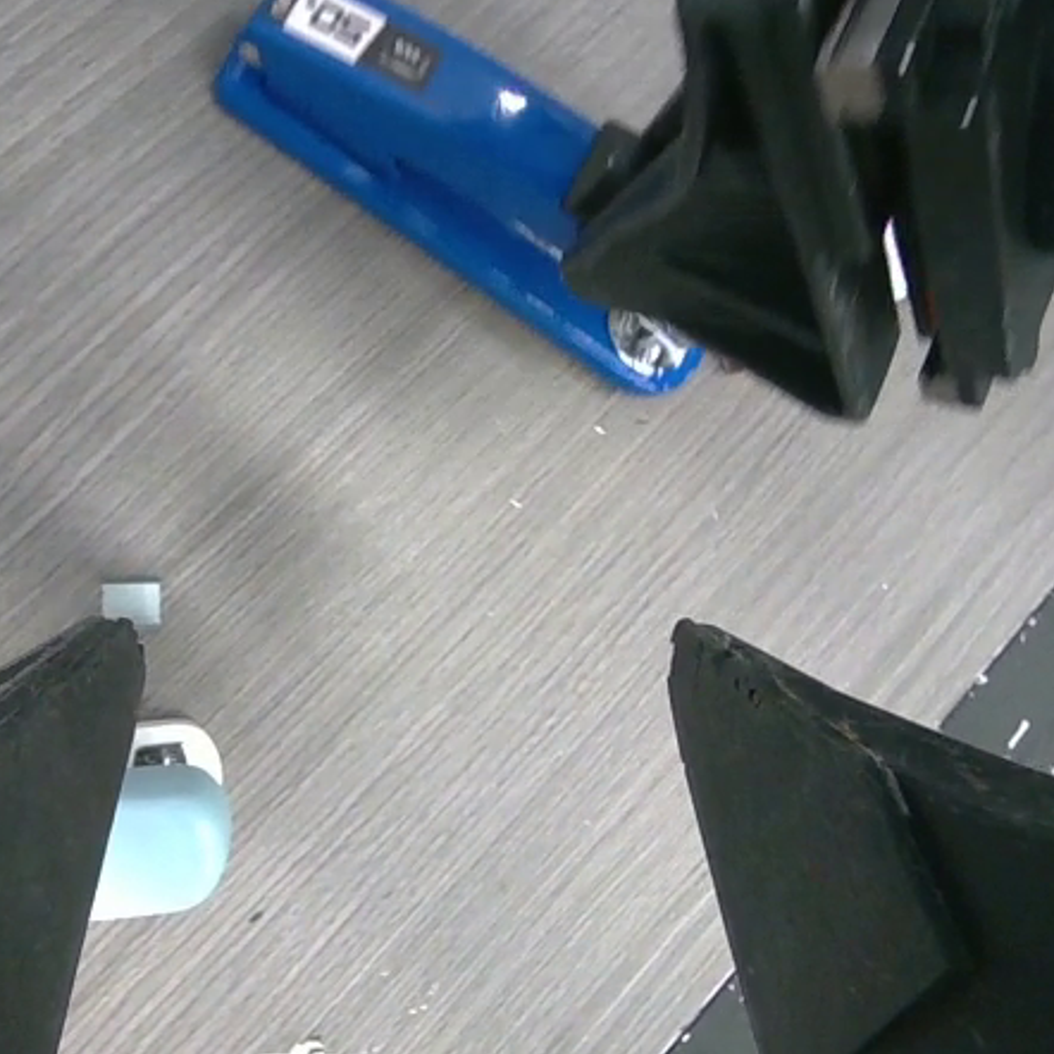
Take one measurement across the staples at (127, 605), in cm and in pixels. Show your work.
Physical span: about 1.5 cm
Opposite edges: (101, 605), (160, 605)
Span in pixels = 160 - 101 = 59 px
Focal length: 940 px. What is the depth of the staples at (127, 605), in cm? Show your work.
Depth = focal length * physical span / span in pixels = 940 * 1.5 / 59 = 23.9 cm
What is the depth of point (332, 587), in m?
0.256
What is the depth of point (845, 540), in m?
0.314
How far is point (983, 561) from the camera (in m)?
0.336
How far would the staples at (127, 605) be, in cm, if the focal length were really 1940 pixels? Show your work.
Depth = focal length * physical span / span in pixels = 1940 * 1.5 / 59 = 49.3 cm
